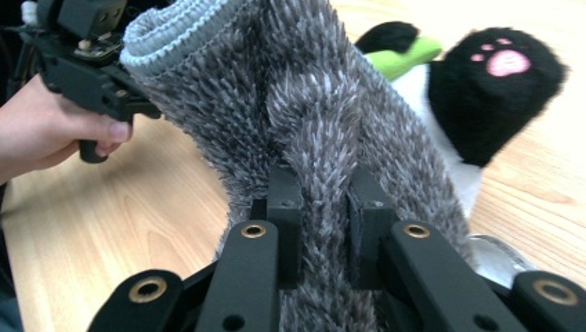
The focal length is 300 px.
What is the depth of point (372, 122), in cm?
10.3
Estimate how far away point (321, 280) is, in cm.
8.3
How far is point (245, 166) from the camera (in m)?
0.100
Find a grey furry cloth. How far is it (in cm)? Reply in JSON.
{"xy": [253, 72], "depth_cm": 8.9}
